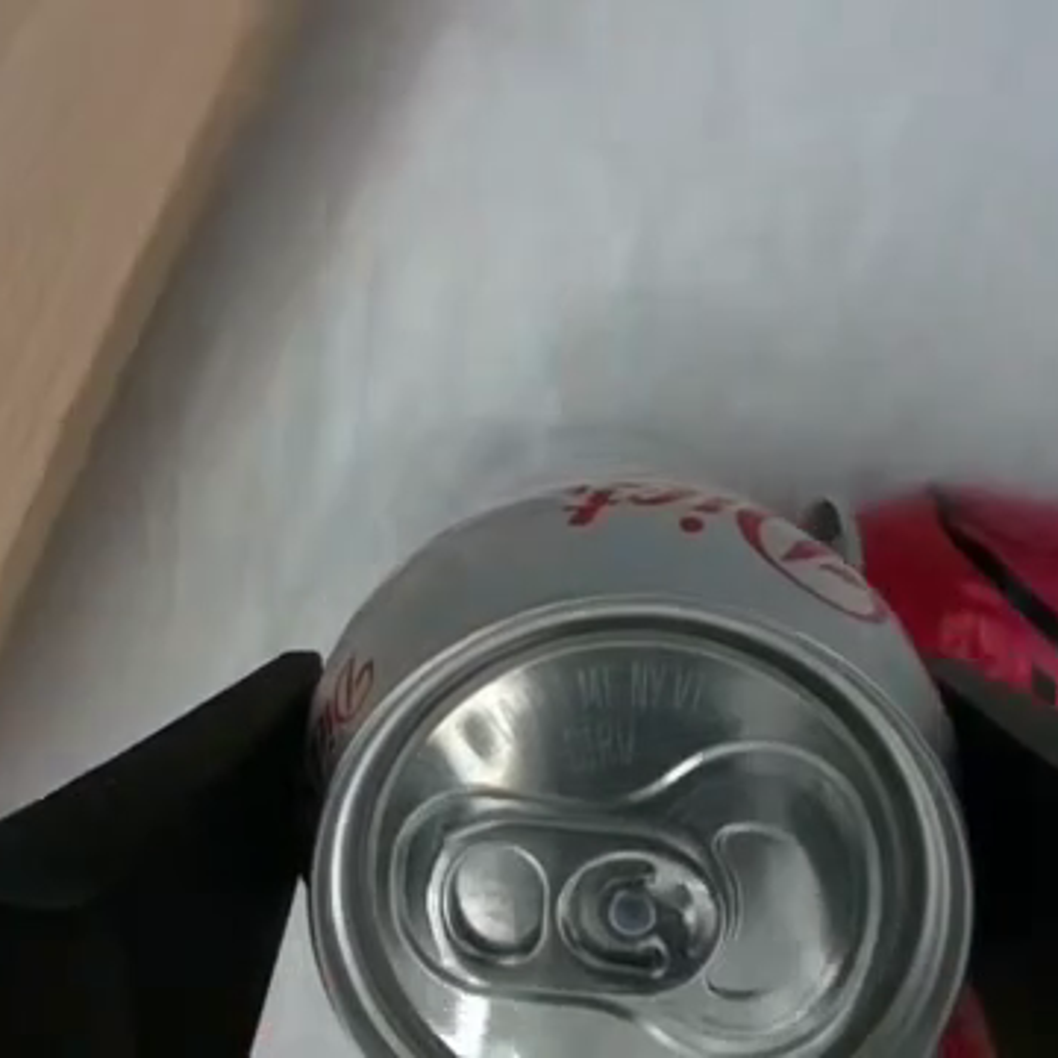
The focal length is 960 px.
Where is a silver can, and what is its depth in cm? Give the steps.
Position in the image: (639, 792)
Opposite edges: (310, 767), (953, 767)
Size in pixels = 953 − 310 = 643 px
Real size ≈ 5.5 cm
Depth = focal length × real size / size in pixels = 960 × 5.5 / 643 = 8.2 cm
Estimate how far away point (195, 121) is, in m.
0.15
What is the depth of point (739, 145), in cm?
17.8
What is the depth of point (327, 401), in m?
0.20
